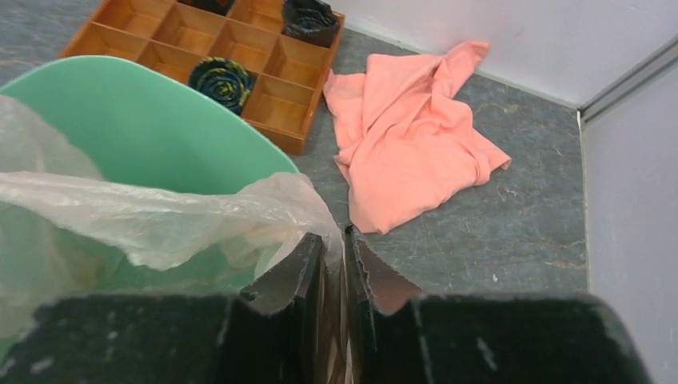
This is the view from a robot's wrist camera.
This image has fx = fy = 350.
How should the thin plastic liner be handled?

Keep a firm grip on its gathered edge and pull slowly, so that the thin plastic doesn't tear or slip.

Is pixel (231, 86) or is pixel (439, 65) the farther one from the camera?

Pixel (439, 65).

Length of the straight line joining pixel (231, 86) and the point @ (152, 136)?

~247mm.

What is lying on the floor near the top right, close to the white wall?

It is a crumpled pink cloth.

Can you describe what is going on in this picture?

A dark gripper is holding the edge of a thin, translucent plastic bag that lines a green container. Behind it, on a grey surface next to white panels, are a wooden tray split into compartments and a rumpled piece of fabric.

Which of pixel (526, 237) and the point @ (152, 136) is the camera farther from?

Pixel (526, 237).

